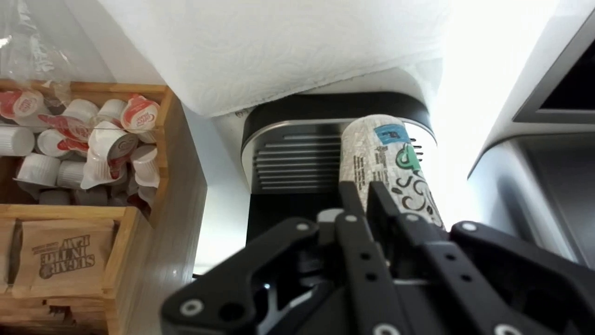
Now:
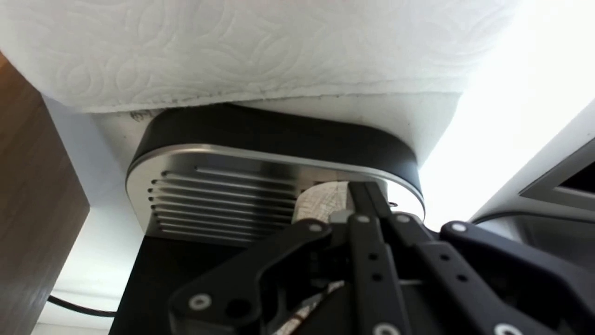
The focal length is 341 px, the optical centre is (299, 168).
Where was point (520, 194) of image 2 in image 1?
[513, 120]
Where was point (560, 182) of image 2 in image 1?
[540, 105]
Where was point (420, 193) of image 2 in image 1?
[432, 132]
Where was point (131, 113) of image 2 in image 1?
[235, 113]
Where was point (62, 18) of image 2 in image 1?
[204, 64]
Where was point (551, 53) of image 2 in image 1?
[492, 21]
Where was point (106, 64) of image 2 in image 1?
[225, 84]
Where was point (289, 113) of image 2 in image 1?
[334, 93]
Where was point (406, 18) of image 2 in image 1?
[393, 22]
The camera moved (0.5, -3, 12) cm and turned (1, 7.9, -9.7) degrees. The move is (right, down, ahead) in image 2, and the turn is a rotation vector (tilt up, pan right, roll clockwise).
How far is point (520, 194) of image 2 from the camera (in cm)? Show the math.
Match in image 1: (513, 120)
Lens distortion: small
With the camera's turn undone = (513, 120) rotated by (-1, -7.9, 9.7) degrees = (456, 160)
Disparity in x = 456 - 520 = -64 px
Pixels from centre = 456 - 299 = 157 px
Depth = (focal length * move right - pixels from centre * move ahead) / disparity = (341 * 0.5 - 157 * 12) / (-64) = (170.5 - 1884) / (-64) = -1713.5 / (-64) = 26.8 cm
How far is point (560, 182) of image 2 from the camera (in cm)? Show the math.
Match in image 1: (540, 105)
Lens distortion: small
With the camera's turn undone = (540, 105) rotated by (-1, -7.9, 9.7) degrees = (481, 150)
Disparity in x = 481 - 560 = -79 px
Pixels from centre = 481 - 299 = 182 px
Depth = (focal length * move right - pixels from centre * move ahead) / disparity = (341 * 0.5 - 182 * 12) / (-79) = (170.5 - 2184) / (-79) = -2013.5 / (-79) = 25.5 cm
